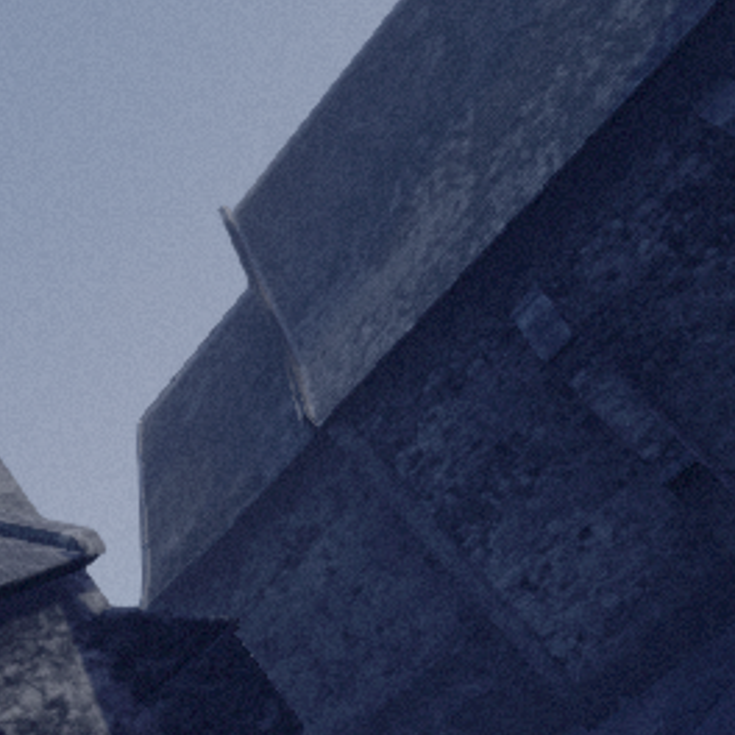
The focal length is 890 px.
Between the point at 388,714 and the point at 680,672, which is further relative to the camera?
the point at 388,714

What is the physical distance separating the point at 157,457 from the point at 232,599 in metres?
4.82

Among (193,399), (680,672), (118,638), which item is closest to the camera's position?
(118,638)

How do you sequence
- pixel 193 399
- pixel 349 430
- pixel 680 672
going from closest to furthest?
1. pixel 680 672
2. pixel 349 430
3. pixel 193 399

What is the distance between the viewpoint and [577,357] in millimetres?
14469

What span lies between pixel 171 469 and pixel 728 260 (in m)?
13.2

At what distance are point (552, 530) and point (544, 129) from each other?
22.7ft

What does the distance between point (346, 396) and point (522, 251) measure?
411 cm

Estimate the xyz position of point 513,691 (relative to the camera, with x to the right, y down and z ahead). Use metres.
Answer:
(2.59, 5.93, 17.03)

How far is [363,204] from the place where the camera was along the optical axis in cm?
1866

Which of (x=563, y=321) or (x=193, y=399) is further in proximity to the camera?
(x=193, y=399)

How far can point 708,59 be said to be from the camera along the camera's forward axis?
1437cm

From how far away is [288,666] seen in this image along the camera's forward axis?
61.3 feet

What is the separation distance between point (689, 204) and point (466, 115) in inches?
189

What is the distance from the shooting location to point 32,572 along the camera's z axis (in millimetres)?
11738

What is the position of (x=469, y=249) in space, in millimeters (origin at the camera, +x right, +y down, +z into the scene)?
(1706, -2109, 15776)

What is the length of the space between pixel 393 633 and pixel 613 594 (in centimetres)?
449

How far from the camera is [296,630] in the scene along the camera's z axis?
1857 cm

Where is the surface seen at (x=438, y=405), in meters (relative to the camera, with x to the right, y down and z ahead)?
(1.21, 0.64, 16.43)

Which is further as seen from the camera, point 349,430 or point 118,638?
point 349,430

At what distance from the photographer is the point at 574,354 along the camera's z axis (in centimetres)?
1449

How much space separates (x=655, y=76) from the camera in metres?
14.5

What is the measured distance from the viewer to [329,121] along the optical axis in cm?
2051
